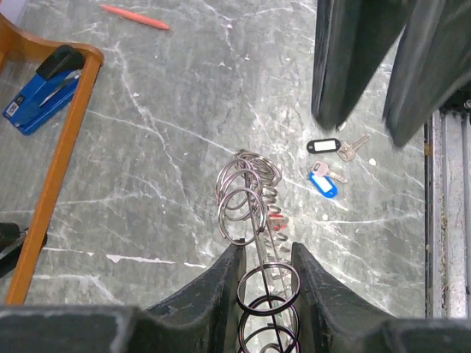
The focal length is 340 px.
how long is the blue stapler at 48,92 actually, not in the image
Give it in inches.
The length of the blue stapler at 48,92 is about 6 in.

